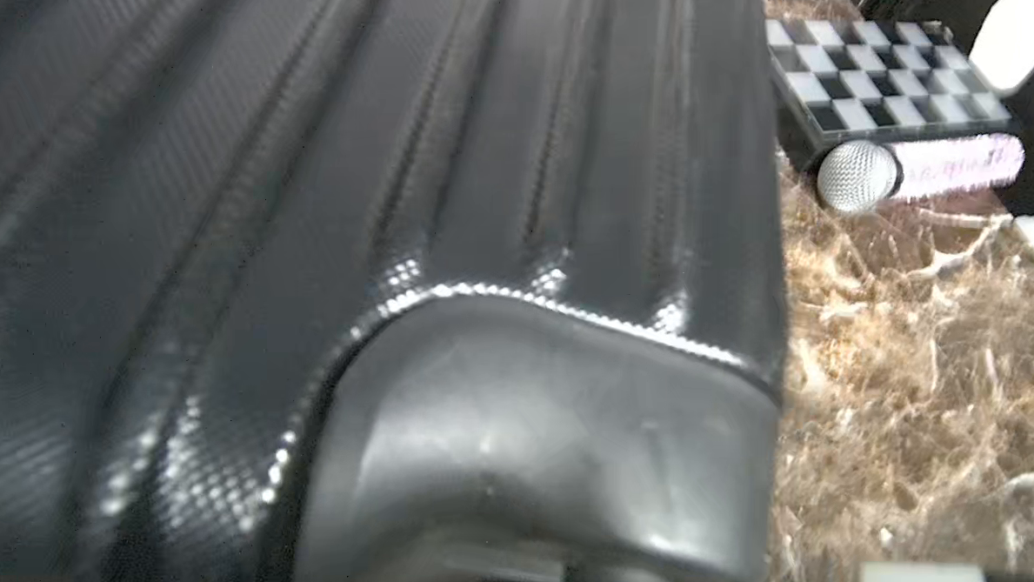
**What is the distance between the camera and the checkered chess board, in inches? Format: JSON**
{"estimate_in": 20}

